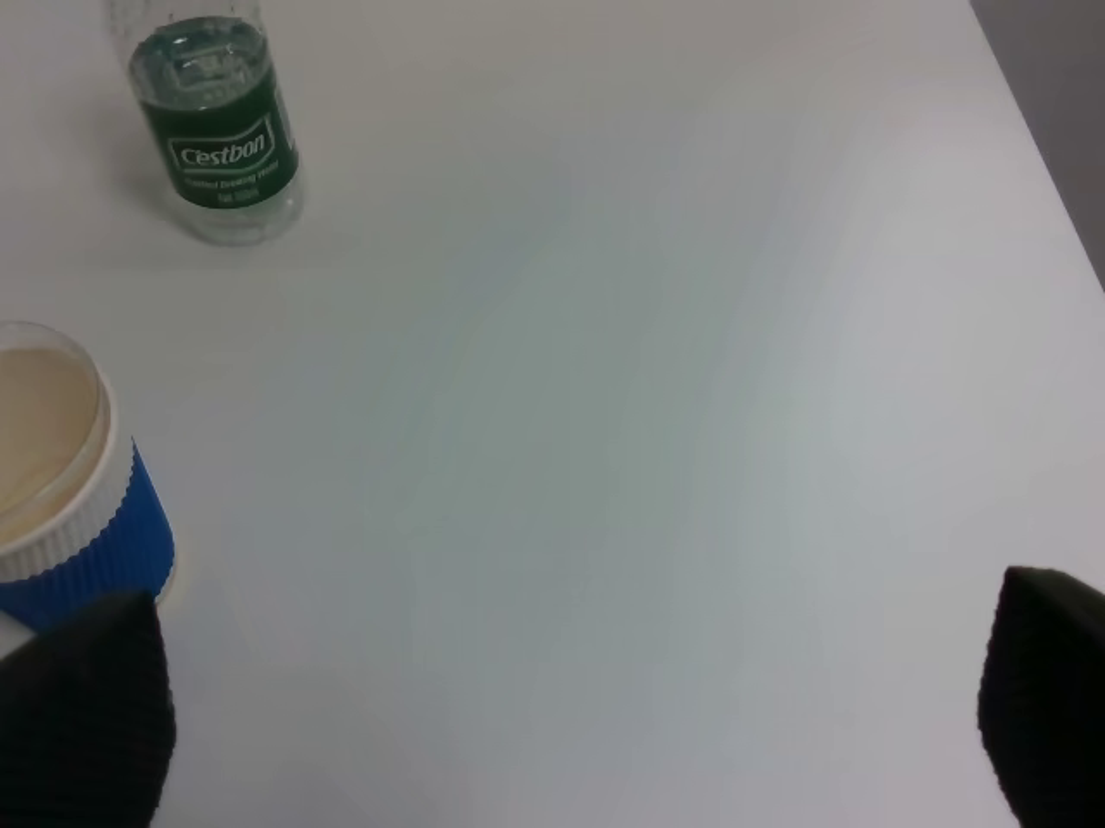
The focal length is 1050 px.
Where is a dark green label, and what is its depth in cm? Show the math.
Position in the image: (216, 118)
Endpoints: (166, 163), (287, 128)
Span in pixels = sqrt((287 - 166)**2 + (163 - 128)**2) = 126 px
Actual span ~ 5.0 cm
Distance from the camera = focal length * actual span / span in pixels = 1050 * 5.0 / 126 = 41.7 cm
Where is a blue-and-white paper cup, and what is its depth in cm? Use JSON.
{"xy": [69, 501], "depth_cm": 28.8}
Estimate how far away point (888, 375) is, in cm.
43.2
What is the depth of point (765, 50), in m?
0.568
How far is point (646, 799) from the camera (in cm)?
32.0
